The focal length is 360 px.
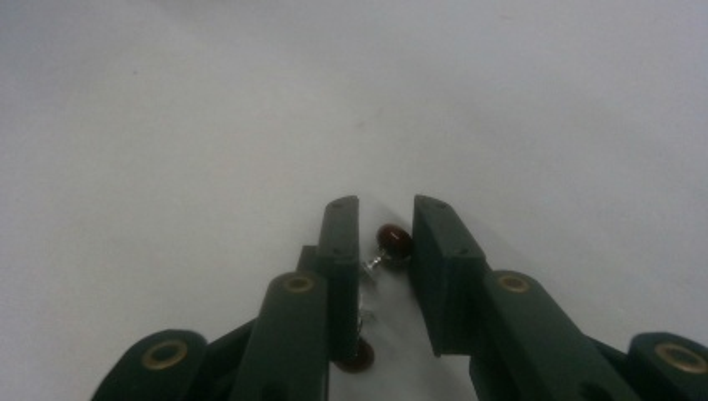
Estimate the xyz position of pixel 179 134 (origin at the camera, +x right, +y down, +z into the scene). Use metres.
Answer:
(-0.062, -0.024, 0.130)

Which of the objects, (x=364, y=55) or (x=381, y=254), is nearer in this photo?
(x=381, y=254)

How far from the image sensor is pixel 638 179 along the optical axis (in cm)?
11.9

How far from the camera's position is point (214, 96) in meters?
0.14

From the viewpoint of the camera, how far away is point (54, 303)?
0.11 meters

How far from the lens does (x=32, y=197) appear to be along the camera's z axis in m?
0.12

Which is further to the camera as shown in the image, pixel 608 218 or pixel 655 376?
pixel 608 218

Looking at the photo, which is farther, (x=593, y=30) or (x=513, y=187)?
(x=593, y=30)

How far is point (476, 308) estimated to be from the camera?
68 mm

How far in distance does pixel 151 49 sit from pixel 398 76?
10.0 cm

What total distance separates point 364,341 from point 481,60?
4.34 inches

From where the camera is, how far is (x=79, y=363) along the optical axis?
0.334 ft

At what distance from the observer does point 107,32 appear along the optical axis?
0.15 m

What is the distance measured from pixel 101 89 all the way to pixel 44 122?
0.075 feet

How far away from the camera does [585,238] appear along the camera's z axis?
11.2 centimetres

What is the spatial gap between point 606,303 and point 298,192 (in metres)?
0.10

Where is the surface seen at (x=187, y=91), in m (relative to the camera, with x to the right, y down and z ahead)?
(-0.063, -0.041, 0.137)

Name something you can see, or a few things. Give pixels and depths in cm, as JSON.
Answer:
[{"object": "small red earring", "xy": [394, 239], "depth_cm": 8.6}]
